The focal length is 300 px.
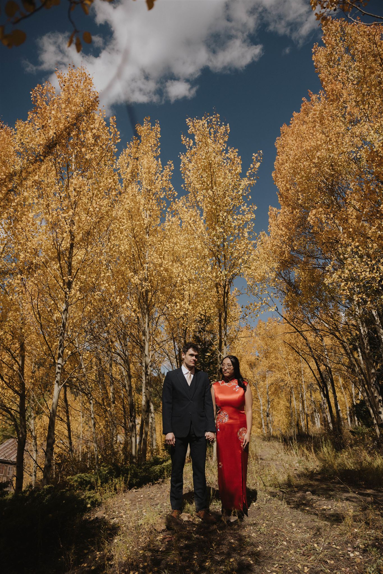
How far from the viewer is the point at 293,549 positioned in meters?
2.46

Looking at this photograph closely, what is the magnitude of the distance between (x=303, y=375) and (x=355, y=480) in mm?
17439

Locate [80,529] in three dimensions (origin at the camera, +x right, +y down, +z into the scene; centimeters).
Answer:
(-118, 258, 319)

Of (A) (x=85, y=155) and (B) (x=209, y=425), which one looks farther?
(A) (x=85, y=155)

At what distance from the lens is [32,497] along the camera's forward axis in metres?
3.44

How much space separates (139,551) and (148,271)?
5.86 meters

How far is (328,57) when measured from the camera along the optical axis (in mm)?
8695

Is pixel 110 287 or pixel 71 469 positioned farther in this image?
pixel 71 469

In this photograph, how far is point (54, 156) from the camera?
5.41 m

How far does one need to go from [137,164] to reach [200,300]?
4569 millimetres

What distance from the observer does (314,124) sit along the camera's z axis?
9.26 m

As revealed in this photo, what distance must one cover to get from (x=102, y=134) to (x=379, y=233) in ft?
16.9

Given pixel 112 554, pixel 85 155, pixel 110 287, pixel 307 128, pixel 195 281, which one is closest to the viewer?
pixel 112 554

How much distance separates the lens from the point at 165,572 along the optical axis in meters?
2.16

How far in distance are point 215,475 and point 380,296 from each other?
4.60 m

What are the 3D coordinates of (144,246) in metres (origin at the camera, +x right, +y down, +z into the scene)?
(-1.25, -1.07, 7.90)

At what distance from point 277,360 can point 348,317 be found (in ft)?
54.1

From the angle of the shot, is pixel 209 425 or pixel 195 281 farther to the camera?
pixel 195 281

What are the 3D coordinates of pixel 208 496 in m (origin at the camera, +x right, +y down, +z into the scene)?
(0.23, 2.77, 3.97)

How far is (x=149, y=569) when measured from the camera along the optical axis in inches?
88.6

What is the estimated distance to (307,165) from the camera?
827cm

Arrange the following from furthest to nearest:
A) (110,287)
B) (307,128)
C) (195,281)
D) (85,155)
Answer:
(307,128) → (195,281) → (110,287) → (85,155)

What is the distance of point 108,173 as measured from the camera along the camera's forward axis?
593 centimetres
